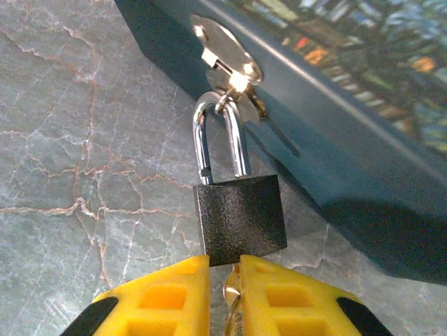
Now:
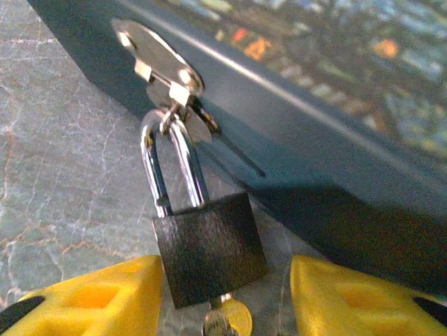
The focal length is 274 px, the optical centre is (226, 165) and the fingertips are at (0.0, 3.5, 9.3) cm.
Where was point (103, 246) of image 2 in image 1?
[174, 179]
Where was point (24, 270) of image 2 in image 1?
[111, 193]
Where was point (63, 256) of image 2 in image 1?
[141, 185]
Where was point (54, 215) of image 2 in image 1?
[132, 151]
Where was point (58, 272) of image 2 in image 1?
[138, 197]
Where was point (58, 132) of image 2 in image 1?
[133, 82]
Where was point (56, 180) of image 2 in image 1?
[133, 123]
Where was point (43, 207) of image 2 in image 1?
[123, 144]
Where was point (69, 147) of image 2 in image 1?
[143, 95]
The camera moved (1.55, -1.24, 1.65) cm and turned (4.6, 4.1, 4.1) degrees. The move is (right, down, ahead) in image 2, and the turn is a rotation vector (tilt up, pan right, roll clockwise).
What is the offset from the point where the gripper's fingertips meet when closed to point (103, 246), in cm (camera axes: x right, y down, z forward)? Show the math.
Match in image 1: (174, 179)
Lens distortion: small
With the camera's turn undone = (174, 179) rotated by (-4.6, -4.1, -4.1) degrees = (155, 206)
Parallax in x = 155 - 103 = 52 px
Pixels from centre = 155 - 226 = -71 px
Depth = (focal length × move right - pixels from centre × move ahead) / parallax = (274 × 1.55 - (-71) × 1.65) / 52 = (424.7 - (-117.15)) / 52 = 541.85 / 52 = 10.4 cm
Right of the camera = (x - centre x) × depth / focal length = (103 - 226) × 10.4 / 274 = -4.7 cm
Down from the camera = (y - centre y) × depth / focal length = (246 - 165) × 10.4 / 274 = 3.1 cm
Offset = (right, down, depth) - fingertips = (-4.7, 3.1, 10.4) - (0.0, 3.5, 9.3) = (-4.7, -0.4, 1.1) cm
Between the fingers? maybe
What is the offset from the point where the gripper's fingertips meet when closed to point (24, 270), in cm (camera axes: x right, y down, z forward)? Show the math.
Match in image 1: (111, 193)
Lens distortion: small
With the camera's turn undone = (111, 193) rotated by (-4.6, -4.1, -4.1) degrees = (89, 226)
Parallax in x = 89 - 24 = 65 px
Pixels from centre = 89 - 226 = -137 px
Depth = (focal length × move right - pixels from centre × move ahead) / parallax = (274 × 1.55 - (-137) × 1.65) / 65 = (424.7 - (-226.05)) / 65 = 650.75 / 65 = 10.0 cm
Right of the camera = (x - centre x) × depth / focal length = (24 - 226) × 10.0 / 274 = -7.4 cm
Down from the camera = (y - centre y) × depth / focal length = (270 - 165) × 10.0 / 274 = 3.8 cm
Offset = (right, down, depth) - fingertips = (-7.4, 3.8, 10.0) - (0.0, 3.5, 9.3) = (-7.4, 0.3, 0.7) cm
Between the fingers? no
